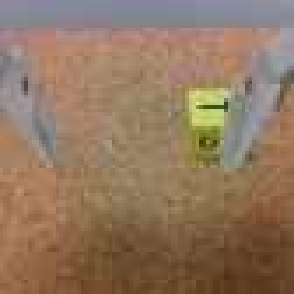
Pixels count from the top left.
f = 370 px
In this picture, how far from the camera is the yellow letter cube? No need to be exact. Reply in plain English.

It's roughly 25 centimeters from the lens.

